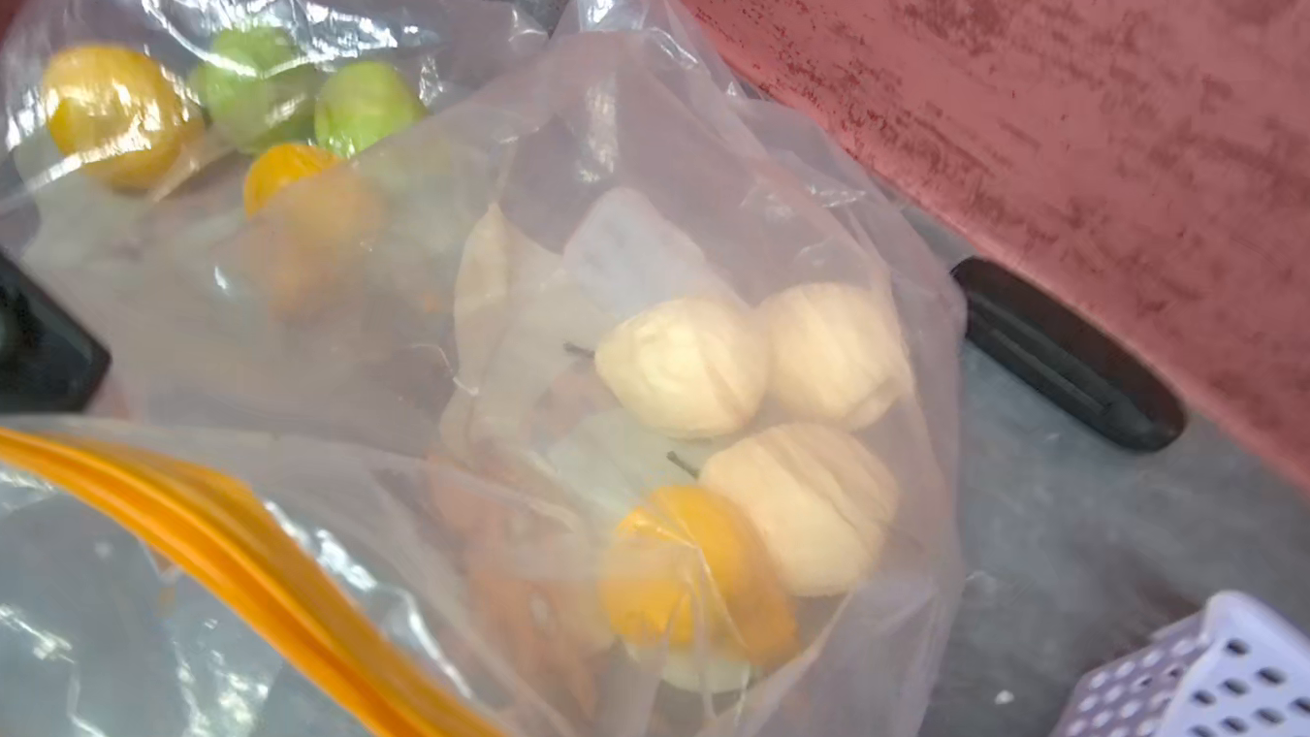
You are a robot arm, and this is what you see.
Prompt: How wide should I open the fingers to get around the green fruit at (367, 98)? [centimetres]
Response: Maybe 5.7 centimetres.

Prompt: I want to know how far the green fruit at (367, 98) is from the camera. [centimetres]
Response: Roughly 37.3 centimetres from the viewpoint.

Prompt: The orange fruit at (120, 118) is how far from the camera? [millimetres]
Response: Depth: 354 millimetres.

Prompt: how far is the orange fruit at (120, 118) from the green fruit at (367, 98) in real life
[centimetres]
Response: Estimated: 13.0 centimetres.

